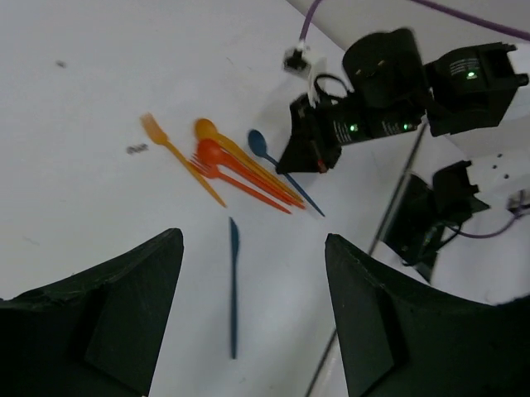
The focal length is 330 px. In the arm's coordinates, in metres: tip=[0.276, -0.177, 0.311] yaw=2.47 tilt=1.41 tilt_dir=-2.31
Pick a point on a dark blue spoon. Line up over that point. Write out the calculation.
Dark blue spoon: at (257, 140)
Going straight down, the gripper lands at: (174, 326)
Gap right in the image ~ 0.089 m
Gap up in the image ~ 0.294 m
Image right, in the arm's axes = (cos(yaw), sin(yaw)) = (cos(2.47), sin(2.47)) = (-0.783, 0.622)
Image up, in the arm's axes = (-sin(yaw), cos(yaw)) = (-0.622, -0.783)
Move = gap right * image right + gap up * image up = 0.089 * (-0.783, 0.622) + 0.294 * (-0.622, -0.783) = (-0.253, -0.175) m
New position = tip + move = (0.276, -0.177) + (-0.253, -0.175) = (0.023, -0.352) m
Length of the move = sqrt((-0.253)**2 + (-0.175)**2) = 0.308 m
Lined up before moving (within 0.02 m)? 0.308 >= 0.02, so no
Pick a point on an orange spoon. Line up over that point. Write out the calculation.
Orange spoon: at (210, 153)
Going straight down, the gripper lands at: (174, 326)
Gap right in the image ~ 0.016 m
Gap up in the image ~ 0.245 m
Image right, in the arm's axes = (cos(yaw), sin(yaw)) = (cos(2.47), sin(2.47)) = (-0.783, 0.622)
Image up, in the arm's axes = (-sin(yaw), cos(yaw)) = (-0.622, -0.783)
Move = gap right * image right + gap up * image up = 0.016 * (-0.783, 0.622) + 0.245 * (-0.622, -0.783) = (-0.165, -0.182) m
New position = tip + move = (0.276, -0.177) + (-0.165, -0.182) = (0.111, -0.359) m
Length of the move = sqrt((-0.165)**2 + (-0.182)**2) = 0.246 m
Lined up before moving (within 0.02 m)? 0.246 >= 0.02, so no
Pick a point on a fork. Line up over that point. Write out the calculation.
Fork: at (210, 171)
Going straight down, the gripper lands at: (174, 326)
Gap right in the image ~ 0.021 m
Gap up in the image ~ 0.220 m
Image right, in the arm's axes = (cos(yaw), sin(yaw)) = (cos(2.47), sin(2.47)) = (-0.783, 0.622)
Image up, in the arm's axes = (-sin(yaw), cos(yaw)) = (-0.622, -0.783)
Move = gap right * image right + gap up * image up = 0.021 * (-0.783, 0.622) + 0.220 * (-0.622, -0.783) = (-0.153, -0.159) m
New position = tip + move = (0.276, -0.177) + (-0.153, -0.159) = (0.123, -0.336) m
Length of the move = sqrt((-0.153)**2 + (-0.159)**2) = 0.221 m
Lined up before moving (within 0.02 m)? 0.221 >= 0.02, so no
